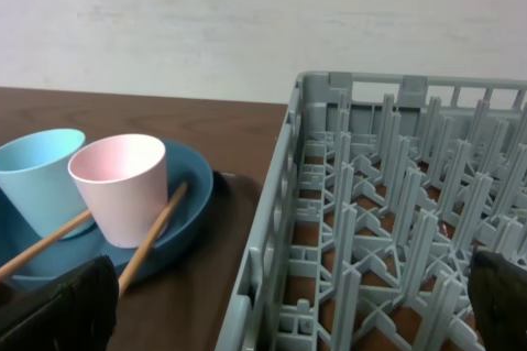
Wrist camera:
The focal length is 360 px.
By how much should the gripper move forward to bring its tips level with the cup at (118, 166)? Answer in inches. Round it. around 9 inches
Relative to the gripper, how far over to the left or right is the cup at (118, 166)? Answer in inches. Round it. 6 inches left
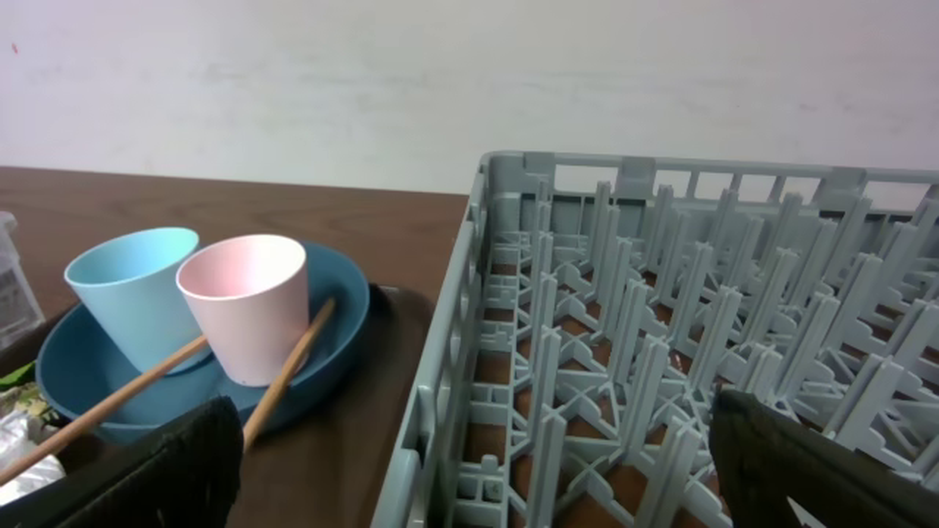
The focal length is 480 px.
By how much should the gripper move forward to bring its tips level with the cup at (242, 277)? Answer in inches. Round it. around 9 inches
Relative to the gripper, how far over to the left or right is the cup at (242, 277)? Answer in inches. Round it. 6 inches left
